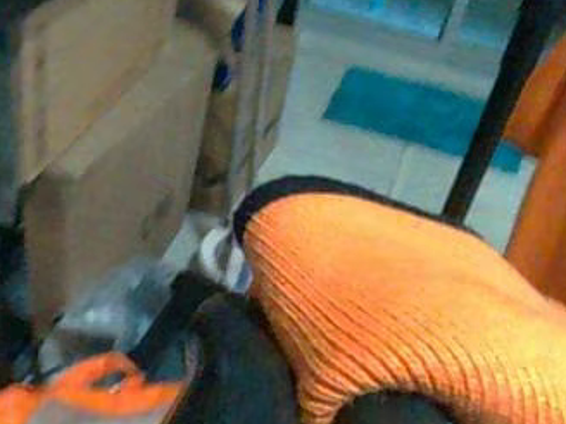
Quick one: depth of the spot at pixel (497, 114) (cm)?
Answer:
62.1
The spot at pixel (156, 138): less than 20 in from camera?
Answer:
no
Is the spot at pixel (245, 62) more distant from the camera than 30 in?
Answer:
yes
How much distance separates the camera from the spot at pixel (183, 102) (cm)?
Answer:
111.1
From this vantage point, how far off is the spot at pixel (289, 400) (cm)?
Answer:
6.8
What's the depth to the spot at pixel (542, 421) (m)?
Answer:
0.067
